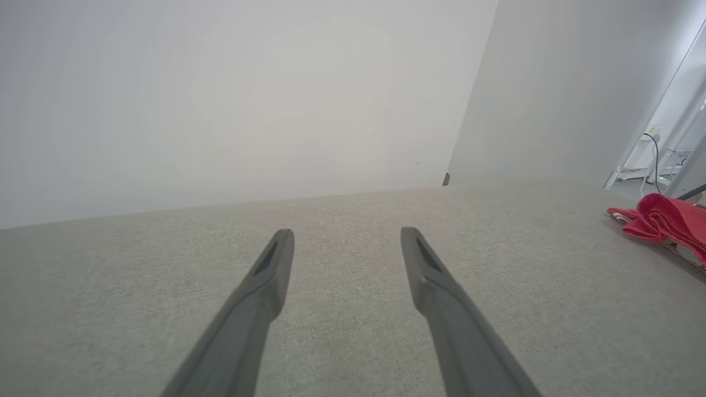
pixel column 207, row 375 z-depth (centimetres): 5.3
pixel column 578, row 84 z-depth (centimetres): 82.9
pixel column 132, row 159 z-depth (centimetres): 47.5
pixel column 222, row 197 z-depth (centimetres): 56.5
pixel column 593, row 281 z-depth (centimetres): 25.1
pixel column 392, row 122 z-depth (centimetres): 60.7
